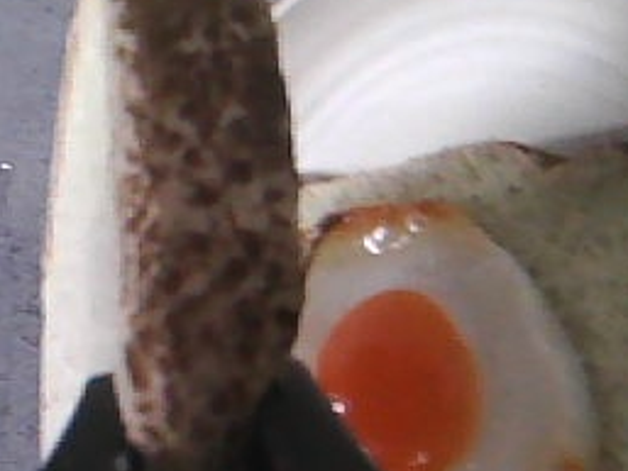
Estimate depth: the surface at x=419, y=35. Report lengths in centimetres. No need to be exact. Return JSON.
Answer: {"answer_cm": 26}
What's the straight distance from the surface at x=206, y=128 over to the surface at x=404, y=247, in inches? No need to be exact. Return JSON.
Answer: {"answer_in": 5}
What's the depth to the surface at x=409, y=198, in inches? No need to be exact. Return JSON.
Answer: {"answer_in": 9}
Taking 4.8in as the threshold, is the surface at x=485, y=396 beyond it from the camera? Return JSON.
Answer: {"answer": true}
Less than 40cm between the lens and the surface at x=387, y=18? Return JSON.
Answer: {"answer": true}
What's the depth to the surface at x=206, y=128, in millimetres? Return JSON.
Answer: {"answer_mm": 98}
